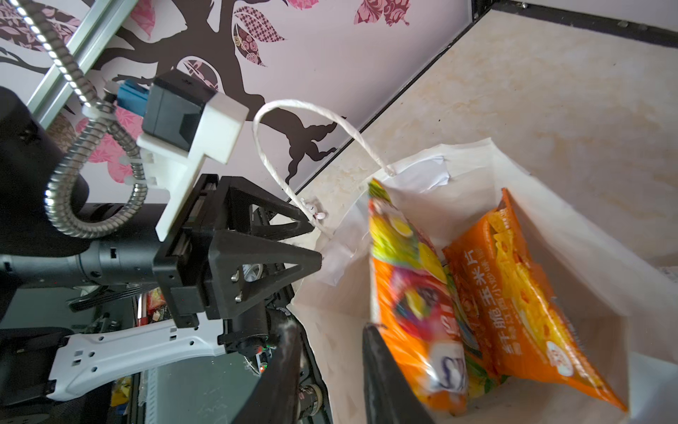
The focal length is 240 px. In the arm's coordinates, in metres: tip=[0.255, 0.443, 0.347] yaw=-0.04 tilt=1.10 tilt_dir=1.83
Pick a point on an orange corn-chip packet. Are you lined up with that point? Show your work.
Orange corn-chip packet: pixel (530, 337)
Where the gripper would land if it went straight down: (443, 351)
Offset right in the image ≈ 0.084 m
Offset up in the image ≈ 0.004 m
Image right, in the arm's axes = (cos(yaw), sin(yaw)) = (cos(-0.04), sin(-0.04)) = (0.999, -0.040)
Image up, in the arm's axes = (-sin(yaw), cos(yaw)) = (0.040, 0.999)
Move = offset right × image right + offset up × image up = 0.084 × (0.999, -0.040) + 0.004 × (0.040, 0.999) = (0.084, 0.001) m
Goal = tip + move = (0.255, 0.443) + (0.084, 0.001) = (0.339, 0.444) m
Length of the move = √(0.084² + 0.001²) = 0.084 m
Lined up (within 0.02 m)? 0.084 ≥ 0.02, so no
